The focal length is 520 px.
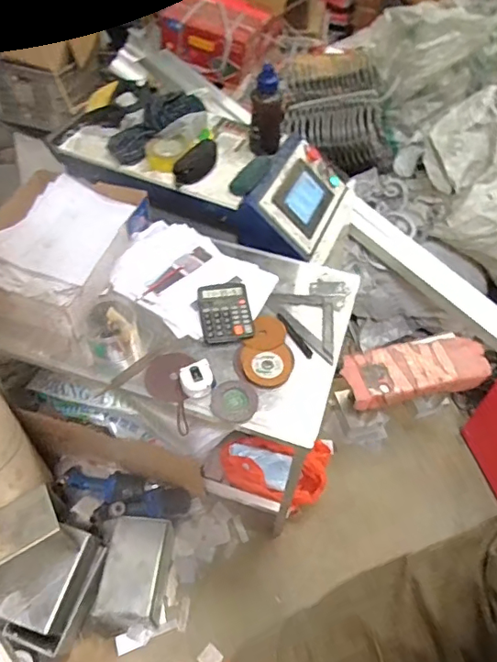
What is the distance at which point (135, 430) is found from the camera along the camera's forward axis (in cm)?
142.0

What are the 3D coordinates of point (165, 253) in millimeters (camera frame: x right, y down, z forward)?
(-204, -190, 1270)

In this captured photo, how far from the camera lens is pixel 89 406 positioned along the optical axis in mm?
1422

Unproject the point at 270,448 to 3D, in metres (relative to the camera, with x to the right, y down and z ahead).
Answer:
(0.061, 0.332, 1.456)

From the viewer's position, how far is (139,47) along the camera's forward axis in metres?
2.463

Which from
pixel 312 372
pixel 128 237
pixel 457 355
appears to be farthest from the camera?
pixel 457 355

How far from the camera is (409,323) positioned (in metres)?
1.845

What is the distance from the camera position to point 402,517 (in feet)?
5.121

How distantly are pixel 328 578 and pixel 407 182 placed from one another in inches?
51.14

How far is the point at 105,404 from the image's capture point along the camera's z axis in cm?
141.0

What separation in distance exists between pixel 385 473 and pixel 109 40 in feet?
7.419

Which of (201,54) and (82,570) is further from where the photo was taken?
(201,54)

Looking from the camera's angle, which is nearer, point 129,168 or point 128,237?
point 128,237

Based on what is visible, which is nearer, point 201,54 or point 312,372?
point 312,372

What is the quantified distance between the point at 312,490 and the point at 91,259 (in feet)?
2.807

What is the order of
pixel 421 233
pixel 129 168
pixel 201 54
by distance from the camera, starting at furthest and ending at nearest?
1. pixel 201 54
2. pixel 421 233
3. pixel 129 168

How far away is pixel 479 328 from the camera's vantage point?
1.688m

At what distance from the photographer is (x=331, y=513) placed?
1.529m

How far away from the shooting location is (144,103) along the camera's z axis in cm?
140.5

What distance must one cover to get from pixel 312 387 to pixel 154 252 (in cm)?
51.1

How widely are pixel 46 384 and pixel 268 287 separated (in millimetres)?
724

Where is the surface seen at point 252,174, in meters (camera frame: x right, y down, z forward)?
(0.011, -0.405, 1.340)

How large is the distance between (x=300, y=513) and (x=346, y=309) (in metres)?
0.655
